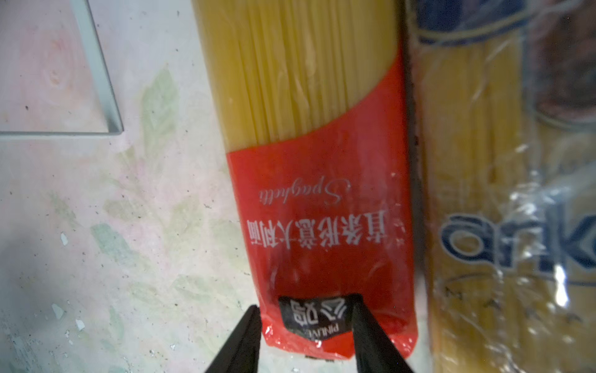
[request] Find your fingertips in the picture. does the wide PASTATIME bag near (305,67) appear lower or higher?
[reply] higher
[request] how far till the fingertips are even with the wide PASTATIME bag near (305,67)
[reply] 1.9 centimetres
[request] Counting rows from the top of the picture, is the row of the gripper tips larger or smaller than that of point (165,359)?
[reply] smaller
